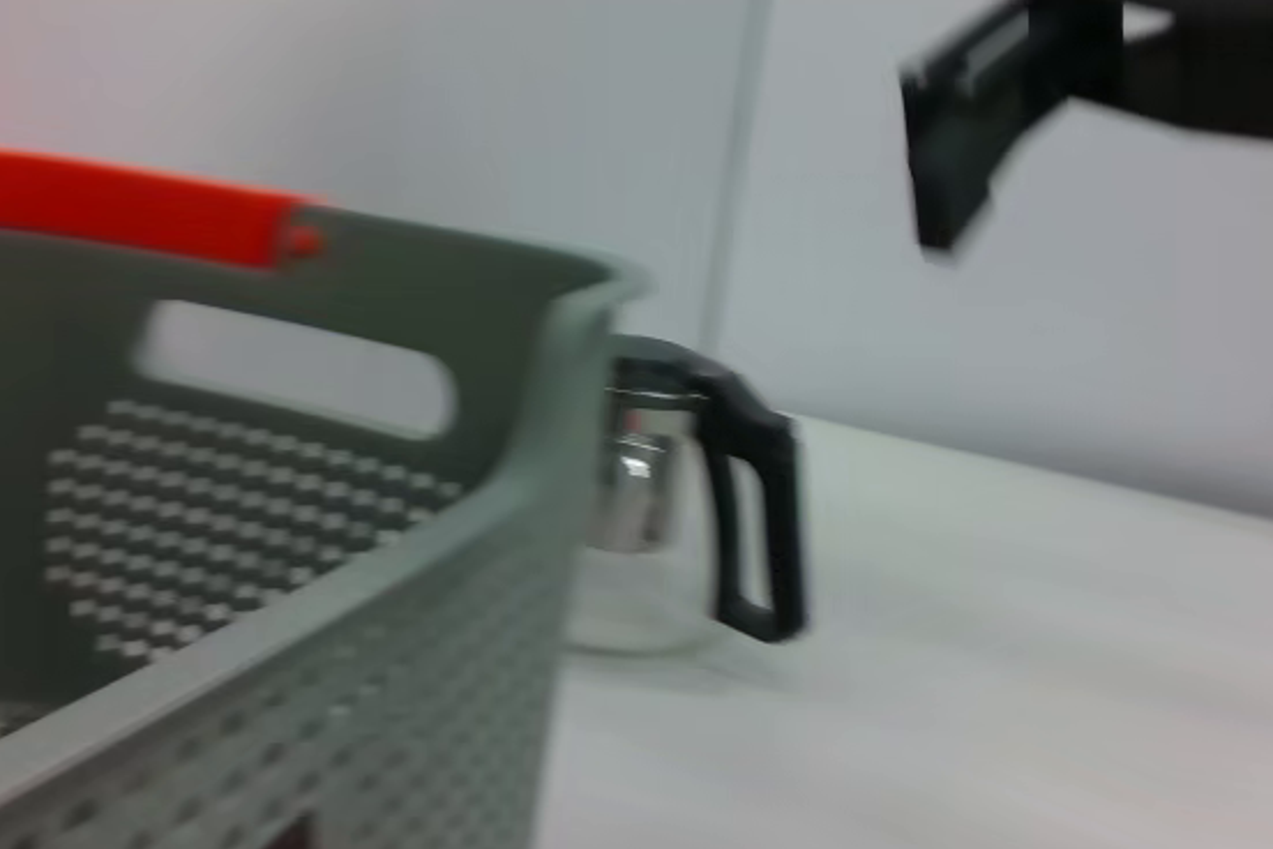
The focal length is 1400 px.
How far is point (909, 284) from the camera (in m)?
0.930
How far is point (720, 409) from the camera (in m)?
0.553
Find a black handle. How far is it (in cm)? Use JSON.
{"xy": [780, 515], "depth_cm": 54.6}
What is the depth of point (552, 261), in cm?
37.3
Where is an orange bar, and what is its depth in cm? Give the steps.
Pixel: (81, 201)
Edges: (77, 237), (84, 159)
Span in pixels = √((84 - 77)² + (237 - 159)²) = 78 px
Actual span ≈ 2.4 cm
Distance = focal length · actual span / span in pixels = 1400 · 2.4 / 78 = 43.1 cm
